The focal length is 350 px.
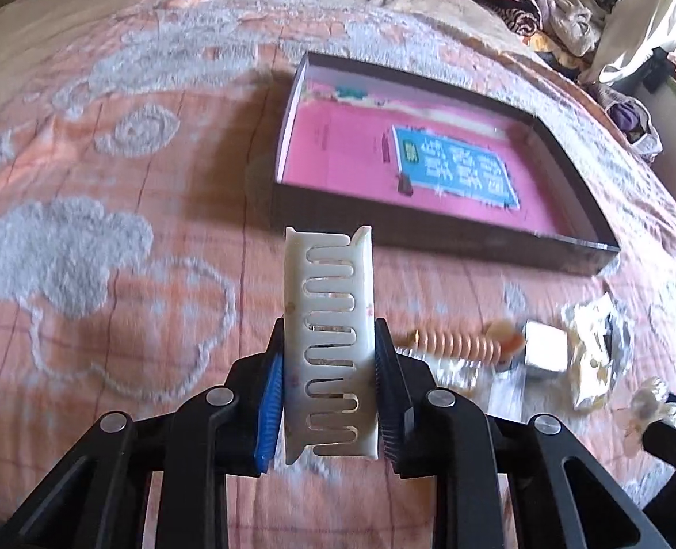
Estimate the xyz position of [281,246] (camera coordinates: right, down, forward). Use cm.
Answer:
(-3.5, -1.8, 21.8)

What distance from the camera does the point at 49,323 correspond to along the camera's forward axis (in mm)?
157

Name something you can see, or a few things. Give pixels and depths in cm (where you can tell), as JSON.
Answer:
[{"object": "orange quilted bedspread", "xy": [99, 225], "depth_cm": 19.4}, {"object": "orange spiral hair tie", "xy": [456, 343]}, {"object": "dark shallow box", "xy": [445, 236], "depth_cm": 22.6}]

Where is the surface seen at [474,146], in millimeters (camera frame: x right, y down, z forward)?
(145, -132, 336)

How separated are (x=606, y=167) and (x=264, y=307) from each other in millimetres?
565

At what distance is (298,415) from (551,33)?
191.6 centimetres

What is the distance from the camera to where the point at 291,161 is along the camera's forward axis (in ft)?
0.87

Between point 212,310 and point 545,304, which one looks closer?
point 212,310

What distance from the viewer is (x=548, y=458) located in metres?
0.06

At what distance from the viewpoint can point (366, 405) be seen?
100mm

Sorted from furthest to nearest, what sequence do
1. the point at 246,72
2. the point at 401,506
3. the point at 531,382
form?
the point at 246,72 > the point at 531,382 > the point at 401,506

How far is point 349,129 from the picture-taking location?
0.30 metres

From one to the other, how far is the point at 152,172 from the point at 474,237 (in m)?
0.24

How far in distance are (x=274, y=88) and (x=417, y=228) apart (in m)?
0.22

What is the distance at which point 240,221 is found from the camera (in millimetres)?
222

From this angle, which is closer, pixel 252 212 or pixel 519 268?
pixel 252 212

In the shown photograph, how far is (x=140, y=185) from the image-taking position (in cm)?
22.2

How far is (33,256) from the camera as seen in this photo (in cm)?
17.1
